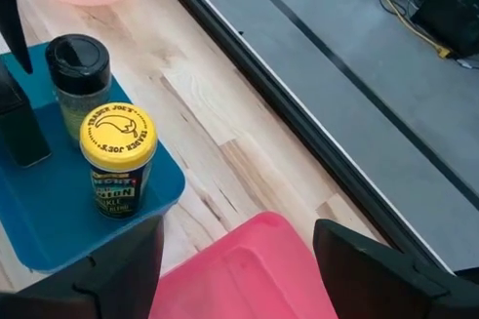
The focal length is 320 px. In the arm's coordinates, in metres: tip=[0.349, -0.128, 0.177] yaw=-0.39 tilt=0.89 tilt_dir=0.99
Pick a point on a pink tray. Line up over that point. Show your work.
Pink tray: pixel (242, 300)
Going straight down, the gripper lands at: (174, 305)
Error right in the image ≈ 0.061 m
Error up in the image ≈ 0.006 m
Image right, in the arm's axes = (cos(yaw), sin(yaw)) = (cos(-0.39), sin(-0.39)) = (0.925, -0.380)
Image up, in the arm's axes = (-sin(yaw), cos(yaw)) = (0.380, 0.925)
Move = error right × image right + error up × image up = 0.061 × (0.925, -0.380) + 0.006 × (0.380, 0.925) = (0.059, -0.018) m
Goal = tip + move = (0.349, -0.128) + (0.059, -0.018) = (0.408, -0.146) m
Length of the move = √(0.059² + (-0.018)²) = 0.062 m
Lined up before the move (within 0.02 m)? 0.062 ≥ 0.02, so no
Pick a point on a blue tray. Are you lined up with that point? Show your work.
Blue tray: pixel (58, 228)
Going straight down, the gripper lands at: (174, 305)
Error right in the image ≈ -0.105 m
Error up in the image ≈ 0.059 m
Image right, in the arm's axes = (cos(yaw), sin(yaw)) = (cos(-0.39), sin(-0.39)) = (0.925, -0.380)
Image up, in the arm's axes = (-sin(yaw), cos(yaw)) = (0.380, 0.925)
Move = error right × image right + error up × image up = -0.105 × (0.925, -0.380) + 0.059 × (0.380, 0.925) = (-0.075, 0.094) m
Goal = tip + move = (0.349, -0.128) + (-0.075, 0.094) = (0.274, -0.034) m
Length of the move = √((-0.075)² + 0.094²) = 0.120 m
Lined up (within 0.02 m)? 0.120 ≥ 0.02, so no
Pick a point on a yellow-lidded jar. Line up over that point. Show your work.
Yellow-lidded jar: pixel (118, 132)
Going straight down, the gripper lands at: (174, 305)
Error right in the image ≈ -0.056 m
Error up in the image ≈ 0.091 m
Image right, in the arm's axes = (cos(yaw), sin(yaw)) = (cos(-0.39), sin(-0.39)) = (0.925, -0.380)
Image up, in the arm's axes = (-sin(yaw), cos(yaw)) = (0.380, 0.925)
Move = error right × image right + error up × image up = -0.056 × (0.925, -0.380) + 0.091 × (0.380, 0.925) = (-0.017, 0.105) m
Goal = tip + move = (0.349, -0.128) + (-0.017, 0.105) = (0.332, -0.023) m
Length of the move = √((-0.017)² + 0.105²) = 0.106 m
Lined up before the move (within 0.02 m)? 0.106 ≥ 0.02, so no
